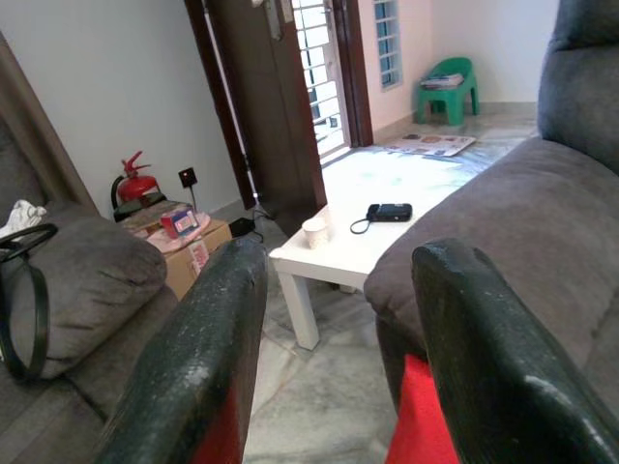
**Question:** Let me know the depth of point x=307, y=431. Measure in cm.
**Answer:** Approx. 93.5 centimetres.

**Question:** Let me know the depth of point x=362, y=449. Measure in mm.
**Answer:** Approx. 871 millimetres.

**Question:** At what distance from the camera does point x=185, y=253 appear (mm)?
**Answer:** Approx. 994 millimetres.

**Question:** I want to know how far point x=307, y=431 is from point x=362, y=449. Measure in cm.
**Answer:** Approx. 13.9 centimetres.

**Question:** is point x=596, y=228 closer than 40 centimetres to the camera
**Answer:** Nope.

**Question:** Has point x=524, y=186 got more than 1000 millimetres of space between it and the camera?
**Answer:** Nope.

